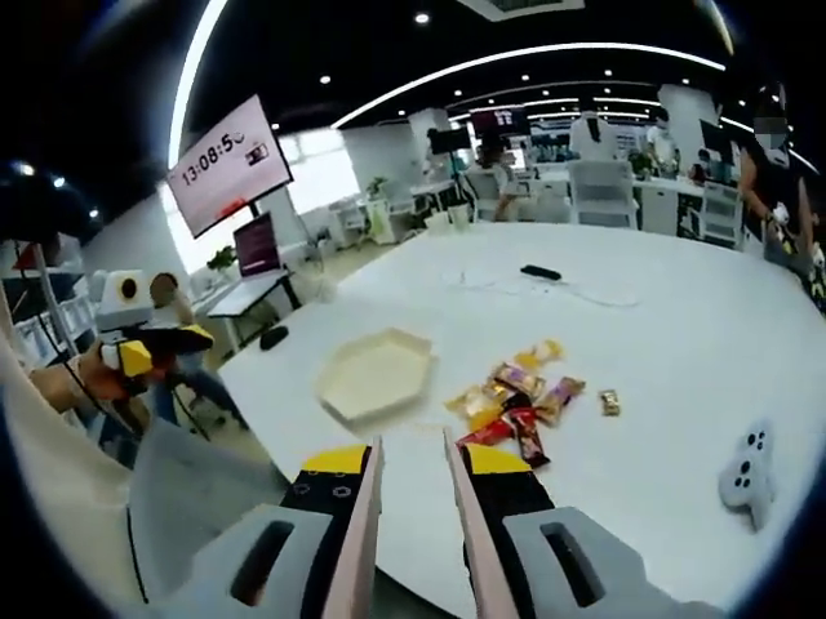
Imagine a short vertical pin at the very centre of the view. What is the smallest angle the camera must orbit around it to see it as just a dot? 62°.
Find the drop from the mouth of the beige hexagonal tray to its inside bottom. 2.6cm.
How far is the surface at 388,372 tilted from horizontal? 1°.
